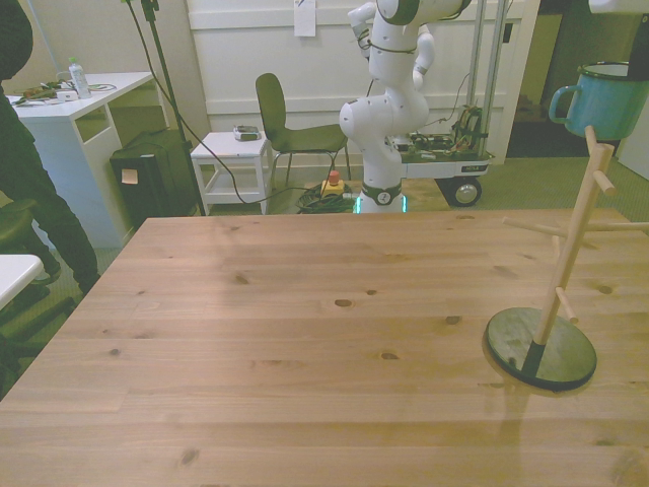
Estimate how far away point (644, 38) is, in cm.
48.5
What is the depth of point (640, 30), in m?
0.488
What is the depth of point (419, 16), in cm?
79.1
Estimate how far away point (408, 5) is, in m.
0.755
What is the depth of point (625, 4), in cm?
44.7
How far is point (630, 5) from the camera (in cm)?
44.8
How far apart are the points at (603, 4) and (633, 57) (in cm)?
10.0
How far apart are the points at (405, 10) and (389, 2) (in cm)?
3.4
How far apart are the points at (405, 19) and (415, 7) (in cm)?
2.9
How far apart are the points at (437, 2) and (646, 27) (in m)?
0.404
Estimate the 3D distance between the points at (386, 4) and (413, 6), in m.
0.052
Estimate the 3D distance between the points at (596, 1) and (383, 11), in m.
0.431
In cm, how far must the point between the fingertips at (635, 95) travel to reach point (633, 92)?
1.0
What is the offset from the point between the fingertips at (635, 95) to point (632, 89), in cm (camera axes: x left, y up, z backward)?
0.8, 0.6, 0.5
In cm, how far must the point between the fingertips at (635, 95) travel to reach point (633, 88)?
1.3
